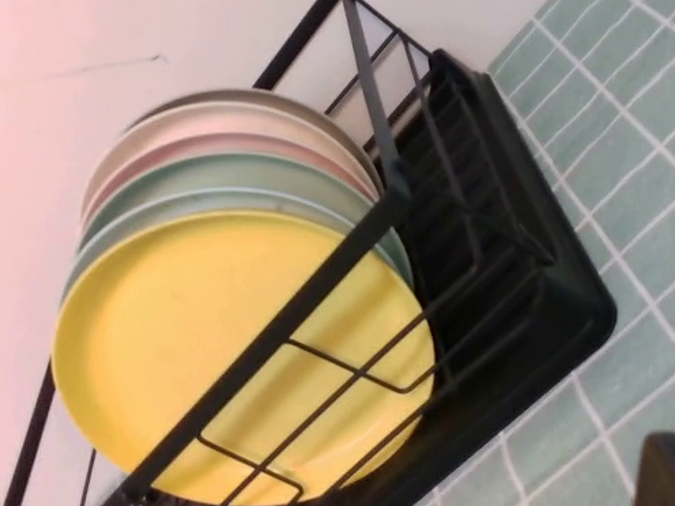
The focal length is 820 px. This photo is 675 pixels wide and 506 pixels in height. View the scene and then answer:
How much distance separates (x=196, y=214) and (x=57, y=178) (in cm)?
23.8

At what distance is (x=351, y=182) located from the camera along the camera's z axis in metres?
0.367

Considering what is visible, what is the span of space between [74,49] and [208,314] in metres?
0.217

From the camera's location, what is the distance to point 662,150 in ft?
1.112

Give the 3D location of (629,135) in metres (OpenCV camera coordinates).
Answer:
(0.128, -0.052, 0.359)

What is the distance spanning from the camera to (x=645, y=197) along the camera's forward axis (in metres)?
0.333

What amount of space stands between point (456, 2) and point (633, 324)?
0.775 ft

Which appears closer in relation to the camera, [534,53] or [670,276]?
[670,276]

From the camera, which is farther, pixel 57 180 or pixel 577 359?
pixel 57 180

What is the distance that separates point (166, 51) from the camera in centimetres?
47.8

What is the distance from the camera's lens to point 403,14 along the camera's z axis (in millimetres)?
468

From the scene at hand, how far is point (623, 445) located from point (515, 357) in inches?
2.16

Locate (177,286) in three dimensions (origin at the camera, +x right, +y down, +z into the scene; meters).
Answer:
(-0.065, 0.014, 0.337)

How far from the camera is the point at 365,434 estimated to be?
365mm

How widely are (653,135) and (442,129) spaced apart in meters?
0.126

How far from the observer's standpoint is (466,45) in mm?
480

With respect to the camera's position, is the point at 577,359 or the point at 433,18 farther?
the point at 433,18

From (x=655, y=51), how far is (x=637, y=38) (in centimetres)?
1.7

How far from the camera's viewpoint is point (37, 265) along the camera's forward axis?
549 mm

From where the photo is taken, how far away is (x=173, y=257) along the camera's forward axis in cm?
32.9

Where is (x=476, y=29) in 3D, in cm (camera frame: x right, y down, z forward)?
(8.0, -12.9, 47.6)
